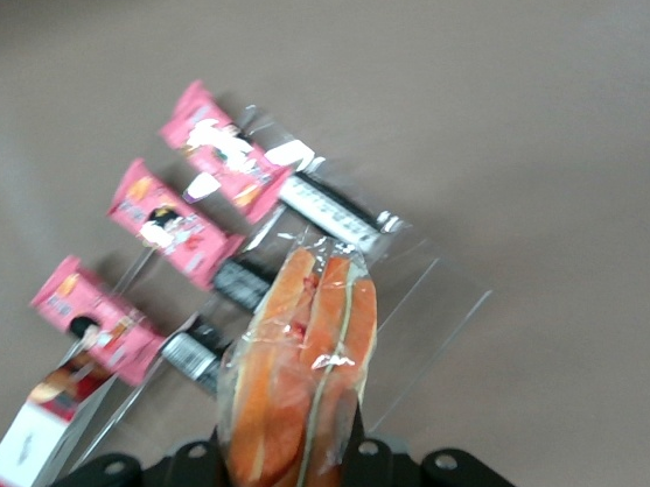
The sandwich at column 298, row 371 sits 131 millimetres from the camera.
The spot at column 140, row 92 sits 448 millimetres from the camera.
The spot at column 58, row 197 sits 460 millimetres from the camera.
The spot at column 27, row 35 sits 446 millimetres from the camera.
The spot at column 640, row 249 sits 448 millimetres from the camera.
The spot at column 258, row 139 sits 448 millimetres from the camera.
